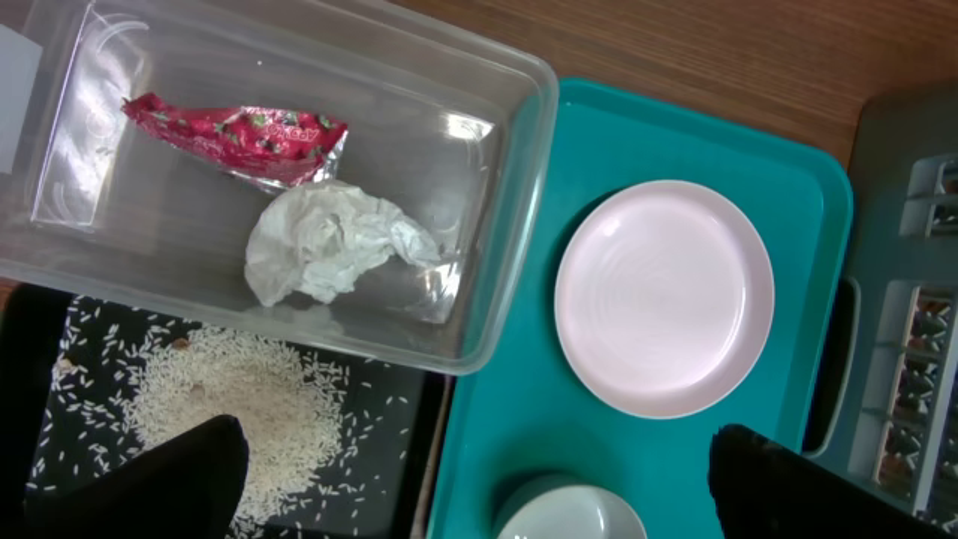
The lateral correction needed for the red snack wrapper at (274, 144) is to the left.
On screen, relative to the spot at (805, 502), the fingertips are higher.
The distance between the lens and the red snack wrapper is 326 mm.
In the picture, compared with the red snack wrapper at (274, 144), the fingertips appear lower.
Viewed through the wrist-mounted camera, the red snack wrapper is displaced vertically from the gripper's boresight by 5 mm up.
